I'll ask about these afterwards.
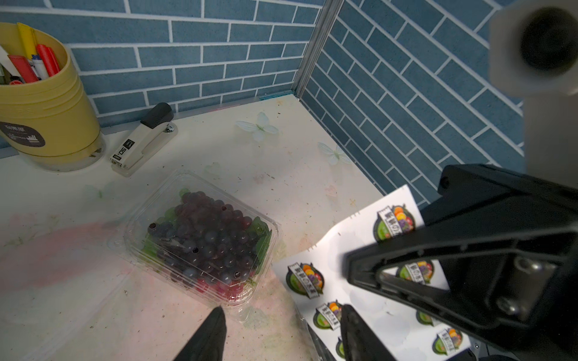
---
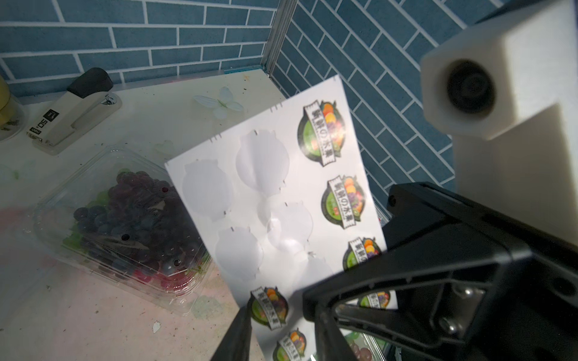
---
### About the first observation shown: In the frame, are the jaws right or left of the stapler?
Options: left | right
right

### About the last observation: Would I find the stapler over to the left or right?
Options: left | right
left

